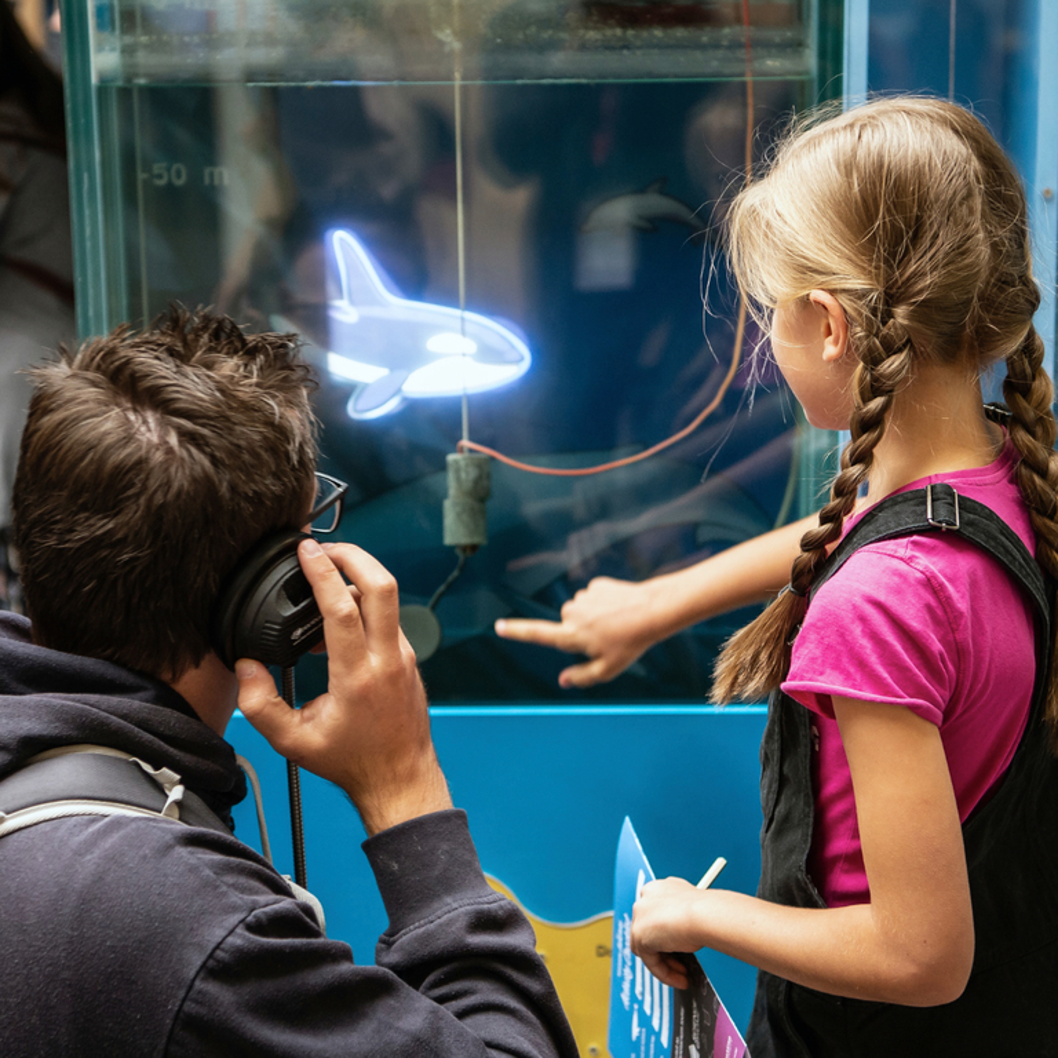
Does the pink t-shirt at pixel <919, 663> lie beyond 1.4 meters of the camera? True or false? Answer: false
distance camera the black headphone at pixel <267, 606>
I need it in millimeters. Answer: 973 millimeters
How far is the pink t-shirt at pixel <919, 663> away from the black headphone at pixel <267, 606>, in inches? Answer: 16.1 inches
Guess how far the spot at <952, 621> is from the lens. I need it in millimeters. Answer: 978 millimeters
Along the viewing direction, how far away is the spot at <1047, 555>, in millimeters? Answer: 1038 millimeters
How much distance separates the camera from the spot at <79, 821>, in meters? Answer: 0.853 meters
